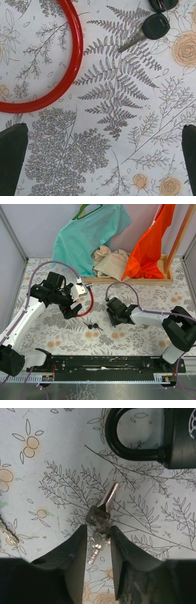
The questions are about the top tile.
Estimate how far the surface at column 2, row 176 lies from the surface at column 87, row 147 in the physical scene.
A: 87 millimetres
B: 229 millimetres
C: 141 millimetres
B: 229 millimetres

How far off is the surface at column 2, row 176 from whoever took this picture?
A: 46 millimetres
B: 117 millimetres
C: 73 millimetres
D: 187 millimetres
B: 117 millimetres

Depth to the surface at column 95, row 100, please.
A: 155 millimetres
B: 328 millimetres
C: 73 millimetres
D: 35 millimetres
B: 328 millimetres

